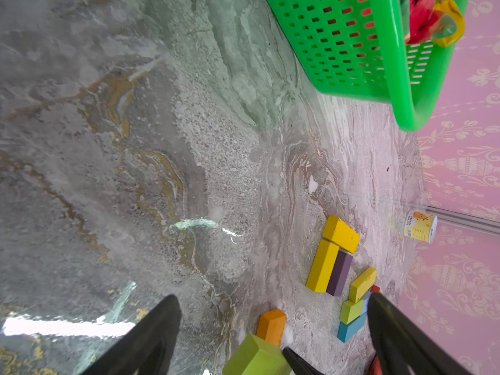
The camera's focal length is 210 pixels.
**Are you pointing at the green block near (258, 357) closely enough that the miss is under 40 mm? Answer in JSON.**
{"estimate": false}

**What's the image-vertical offset of the orange block near (273, 319) from the gripper's line in the wrist camera? (in millimeters) Answer in JSON. Count up as positive.**
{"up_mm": -120}

**How far laterally do the gripper fingers have to travel to be aligned with the pale yellow block near (362, 283)? (in millimeters) Answer in JSON. Positive means right.**
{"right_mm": 164}

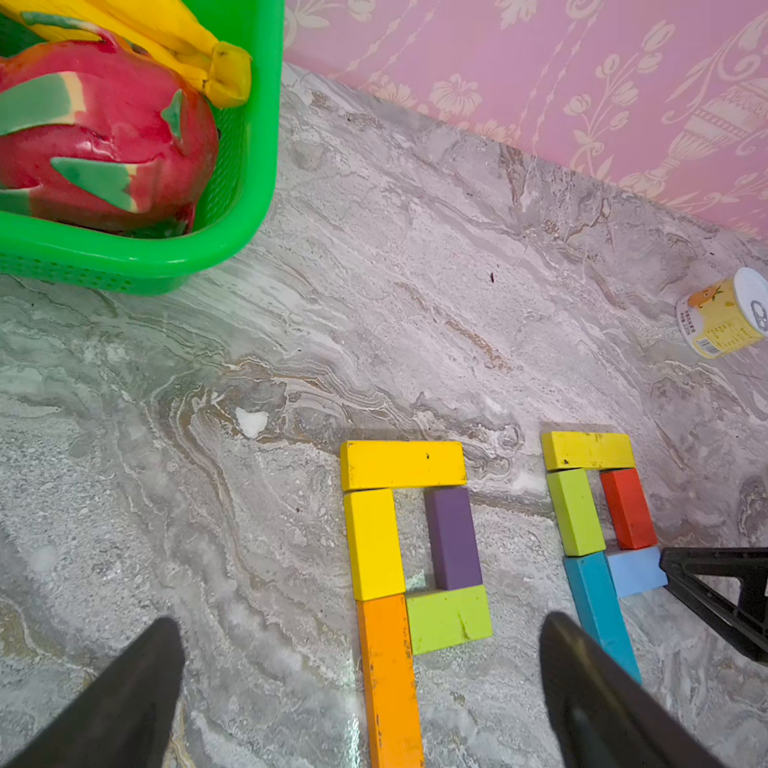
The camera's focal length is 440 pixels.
**Are you pointing at the yellow block near (377, 464) closely enough that the miss is under 40 mm? Answer in JSON.**
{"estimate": false}

**How far laterally do the gripper fingers have to travel to be aligned with the red block near (622, 483)? (in millimeters) Answer in JSON. Count right as positive.**
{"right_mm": 222}

